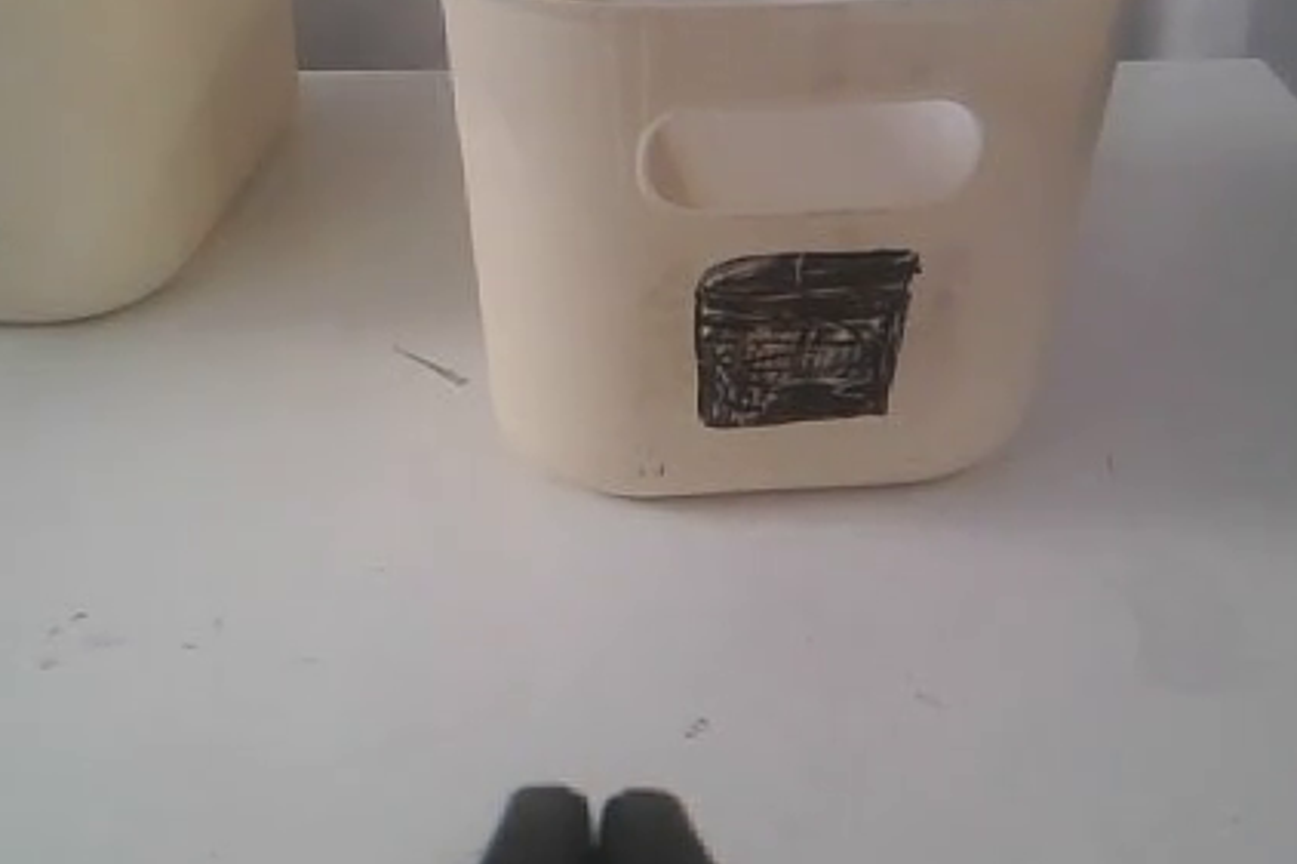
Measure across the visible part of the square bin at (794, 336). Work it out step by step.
Physical size ~ 15.7 cm
Edges: (465, 153), (1089, 153)
Size in pixels = 1089 - 465 = 624 px
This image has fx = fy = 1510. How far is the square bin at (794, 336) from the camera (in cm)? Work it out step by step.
Distance from the camera = focal length * physical size / size in pixels = 1510 * 15.7 / 624 = 38.0 cm
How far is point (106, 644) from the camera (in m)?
0.405
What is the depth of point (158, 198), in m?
0.541
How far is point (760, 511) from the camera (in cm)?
44.7
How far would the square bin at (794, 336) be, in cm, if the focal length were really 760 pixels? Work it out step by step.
Distance from the camera = focal length * physical size / size in pixels = 760 * 15.7 / 624 = 19.1 cm
